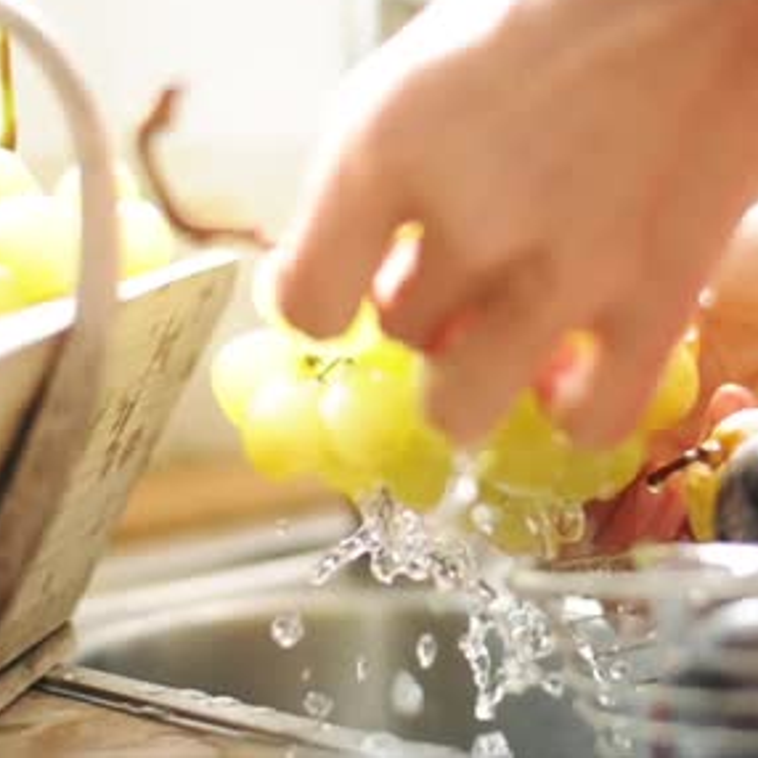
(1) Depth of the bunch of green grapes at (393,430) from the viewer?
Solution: 76.8 cm
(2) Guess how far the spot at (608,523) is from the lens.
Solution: 89.9 cm
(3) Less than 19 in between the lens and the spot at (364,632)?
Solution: No
